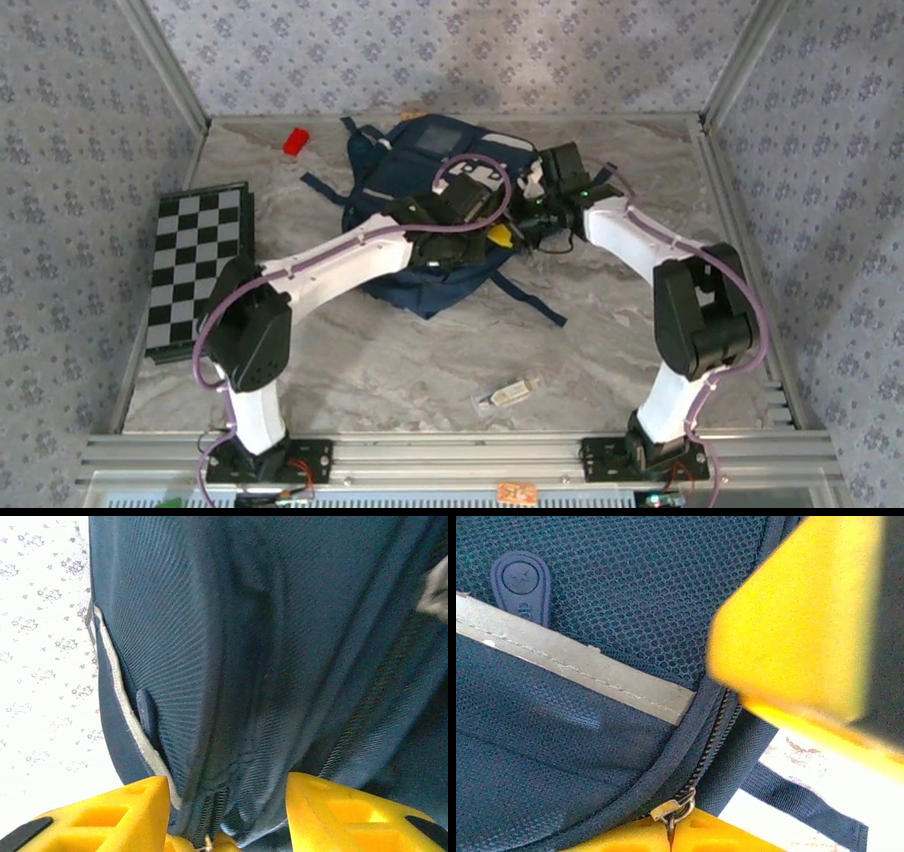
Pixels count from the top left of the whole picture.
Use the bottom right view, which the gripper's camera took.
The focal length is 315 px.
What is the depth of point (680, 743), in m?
0.080
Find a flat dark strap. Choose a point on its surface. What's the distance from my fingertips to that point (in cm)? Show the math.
Where the fingertips would meet: pixel (669, 826), depth ~ 9.3 cm
Flat dark strap: pixel (805, 808), depth ~ 23.8 cm
Forward = object depth - fingertip depth = 23.8 - 9.3 = 14.5 cm
Right of the fingertips ~ 10.6 cm
Down from the fingertips ~ 4.1 cm
Straight-line distance = sqrt(forward**2 + right**2 + down**2) = sqrt(14.5**2 + 10.6**2 + 4.1**2) = 18.4 cm
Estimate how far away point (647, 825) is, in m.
0.077
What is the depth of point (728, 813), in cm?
22.4
